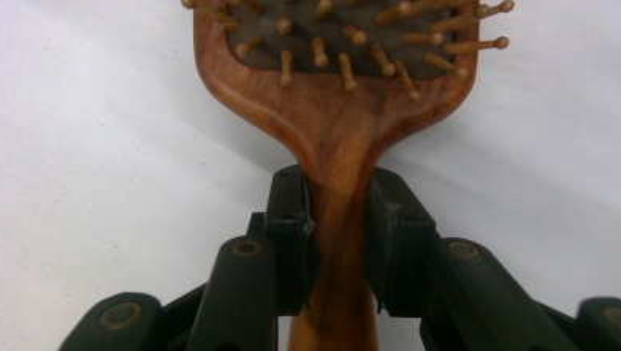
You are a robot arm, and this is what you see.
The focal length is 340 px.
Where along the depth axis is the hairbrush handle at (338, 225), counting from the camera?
8 cm
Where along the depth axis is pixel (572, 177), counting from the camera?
12 cm
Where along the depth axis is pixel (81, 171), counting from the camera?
11 cm
